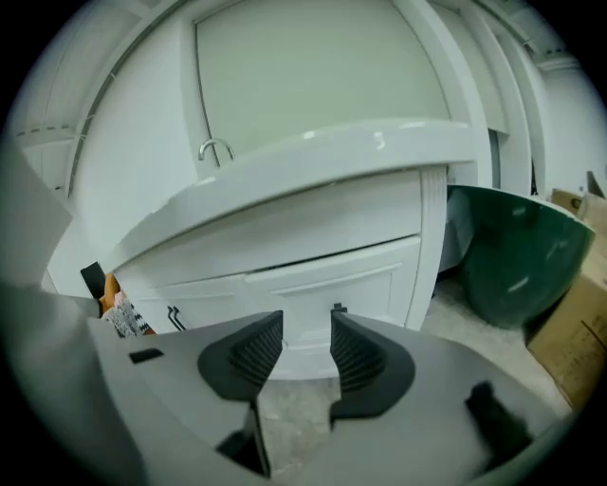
Q1. Can you tell me which is farther away, the spot located at 339,308 or point 318,197?
A1. The spot located at 339,308.

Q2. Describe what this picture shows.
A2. A fisheye view from a gripper with dark ridged fingers shows a white cabinet with a counter and a curved metal faucet, with a dark green bin-like container and cardboard boxes on the right.

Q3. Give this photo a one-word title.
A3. Kitchen

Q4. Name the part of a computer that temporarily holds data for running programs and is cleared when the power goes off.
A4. RAM

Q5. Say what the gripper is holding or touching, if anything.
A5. Nothing

